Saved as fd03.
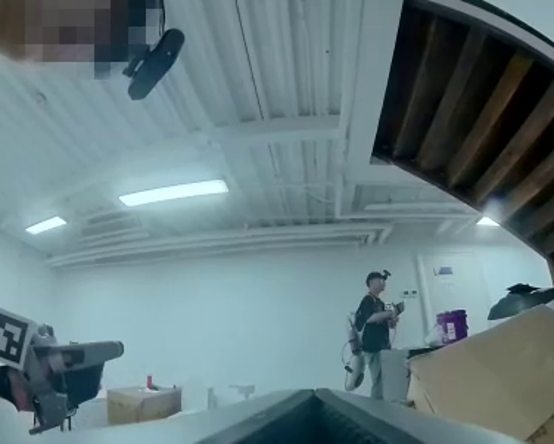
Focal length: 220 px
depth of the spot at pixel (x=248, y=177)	2.59m
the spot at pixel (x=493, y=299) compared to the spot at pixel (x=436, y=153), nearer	The spot at pixel (x=436, y=153)
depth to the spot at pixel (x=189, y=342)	2.72m
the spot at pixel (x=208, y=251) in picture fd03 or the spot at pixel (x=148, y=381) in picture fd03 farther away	The spot at pixel (x=208, y=251) in picture fd03
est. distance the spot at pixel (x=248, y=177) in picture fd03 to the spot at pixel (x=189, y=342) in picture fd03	2.29m
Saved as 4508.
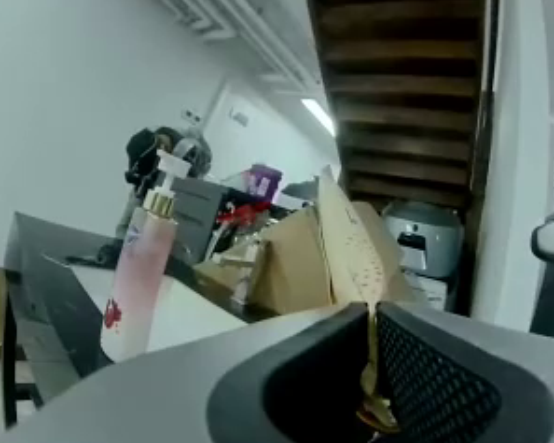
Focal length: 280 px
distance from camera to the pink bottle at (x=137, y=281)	0.35m
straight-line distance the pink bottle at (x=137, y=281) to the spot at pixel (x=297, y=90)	3.44m
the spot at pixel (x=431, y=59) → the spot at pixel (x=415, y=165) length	1.08m
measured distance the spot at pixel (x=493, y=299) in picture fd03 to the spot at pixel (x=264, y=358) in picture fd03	3.42m
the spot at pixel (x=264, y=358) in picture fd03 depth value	2.45m
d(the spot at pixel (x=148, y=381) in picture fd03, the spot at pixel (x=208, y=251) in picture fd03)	1.96m
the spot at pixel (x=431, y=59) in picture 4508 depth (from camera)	1.50m
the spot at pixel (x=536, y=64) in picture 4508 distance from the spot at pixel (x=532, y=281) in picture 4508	0.75m
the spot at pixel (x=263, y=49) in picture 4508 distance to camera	2.67m
